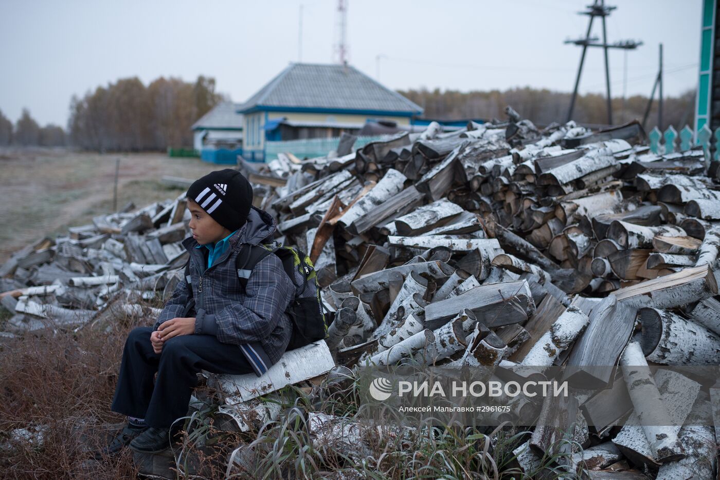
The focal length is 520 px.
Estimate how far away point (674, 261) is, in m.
3.461
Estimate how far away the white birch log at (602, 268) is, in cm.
374.6
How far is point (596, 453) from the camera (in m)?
2.467
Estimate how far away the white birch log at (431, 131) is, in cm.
670.3
